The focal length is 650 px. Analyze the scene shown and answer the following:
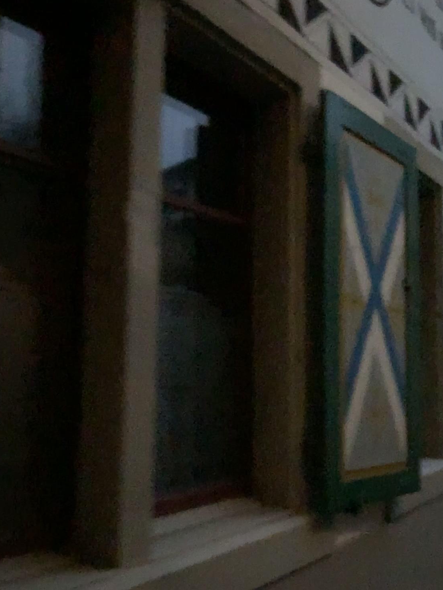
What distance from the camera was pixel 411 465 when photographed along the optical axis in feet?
8.98

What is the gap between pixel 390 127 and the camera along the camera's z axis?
123 inches

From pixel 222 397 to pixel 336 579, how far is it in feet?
2.65

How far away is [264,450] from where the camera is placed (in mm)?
2274

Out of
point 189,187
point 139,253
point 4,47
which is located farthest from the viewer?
point 189,187

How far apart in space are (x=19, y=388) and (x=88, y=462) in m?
0.26

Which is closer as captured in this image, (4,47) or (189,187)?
(4,47)

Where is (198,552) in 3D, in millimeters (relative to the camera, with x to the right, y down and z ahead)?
(-62, 703, 1748)

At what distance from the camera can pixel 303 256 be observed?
236 cm

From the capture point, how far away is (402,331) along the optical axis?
2897 millimetres

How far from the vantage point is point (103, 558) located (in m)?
1.57

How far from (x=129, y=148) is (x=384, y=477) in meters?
1.65

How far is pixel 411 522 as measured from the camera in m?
3.02

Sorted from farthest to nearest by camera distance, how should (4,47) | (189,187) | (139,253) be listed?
(189,187)
(4,47)
(139,253)

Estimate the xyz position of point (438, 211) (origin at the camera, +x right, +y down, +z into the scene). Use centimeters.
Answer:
(128, -49, 382)

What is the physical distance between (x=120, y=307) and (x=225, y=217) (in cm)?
91

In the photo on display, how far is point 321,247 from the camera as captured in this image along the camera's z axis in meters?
2.37

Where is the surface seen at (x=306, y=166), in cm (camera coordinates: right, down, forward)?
(31, -47, 238)

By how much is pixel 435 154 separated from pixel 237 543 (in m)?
2.64

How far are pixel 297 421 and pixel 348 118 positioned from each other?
118 centimetres

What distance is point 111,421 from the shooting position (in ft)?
5.35
